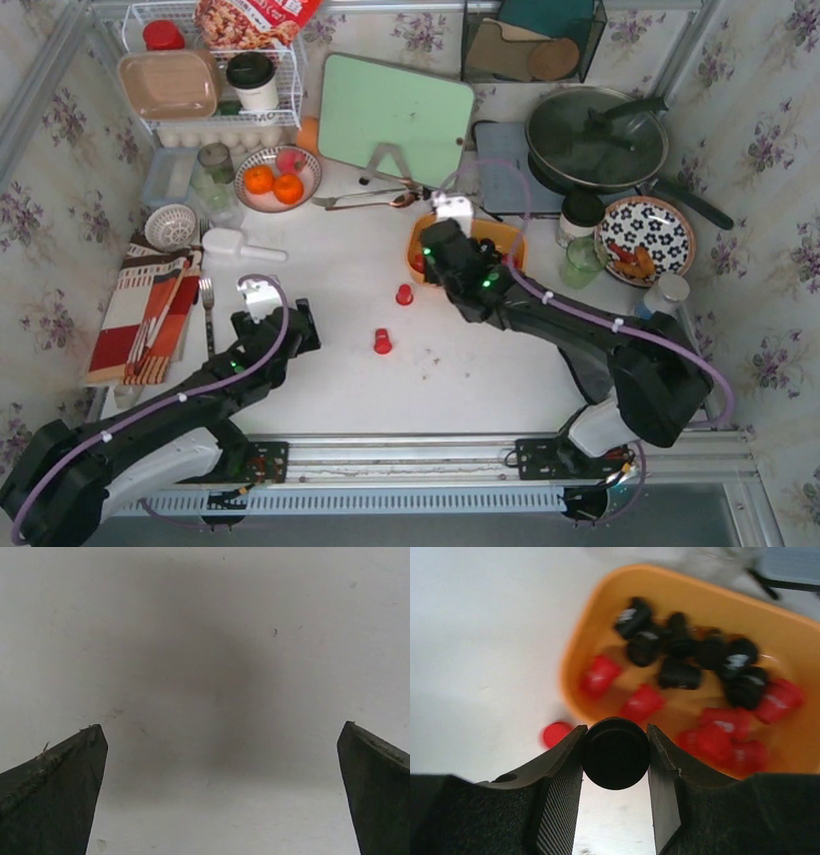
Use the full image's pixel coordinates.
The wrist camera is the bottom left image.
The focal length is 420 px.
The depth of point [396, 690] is 197 millimeters.
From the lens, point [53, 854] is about 103 millimeters away.
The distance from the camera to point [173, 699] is 192 millimeters.
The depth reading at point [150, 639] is 194 millimeters.
